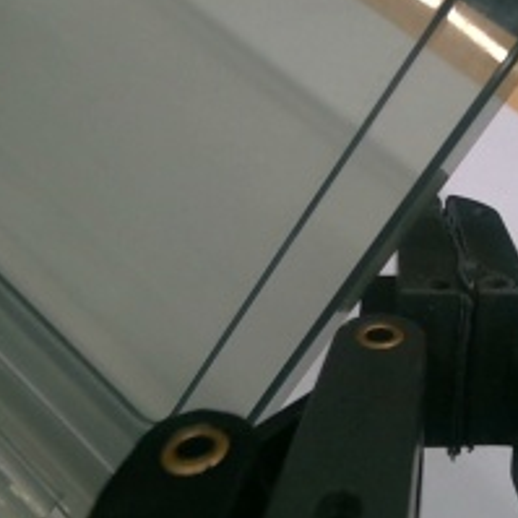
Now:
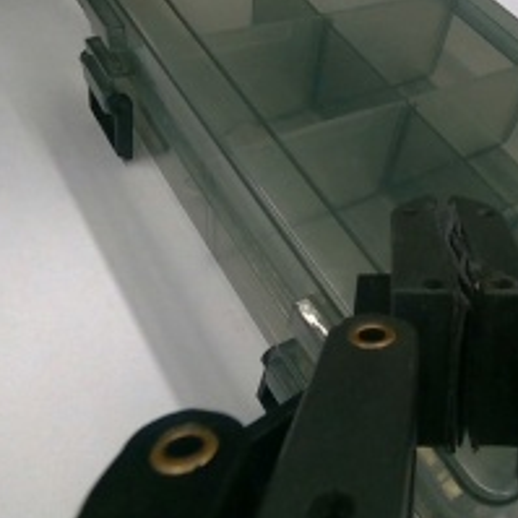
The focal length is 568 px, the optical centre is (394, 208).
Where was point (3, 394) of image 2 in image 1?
out of view
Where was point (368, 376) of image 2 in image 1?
on the gripper
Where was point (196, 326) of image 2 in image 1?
out of view
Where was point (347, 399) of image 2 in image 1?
on the gripper
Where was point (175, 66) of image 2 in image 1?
out of view
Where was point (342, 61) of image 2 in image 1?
out of view
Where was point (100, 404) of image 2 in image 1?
out of view
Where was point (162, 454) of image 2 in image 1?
on the gripper
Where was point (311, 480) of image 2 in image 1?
on the gripper
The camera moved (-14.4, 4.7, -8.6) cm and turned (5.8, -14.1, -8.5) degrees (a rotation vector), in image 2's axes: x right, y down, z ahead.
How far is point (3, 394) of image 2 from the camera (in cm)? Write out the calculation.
Same point in image 1: out of view, so can't triangulate
Estimated depth: about 13.3 cm
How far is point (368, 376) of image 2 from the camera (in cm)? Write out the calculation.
Same point in image 1: it moves with the camera, so can't triangulate
Estimated depth: about 6.3 cm
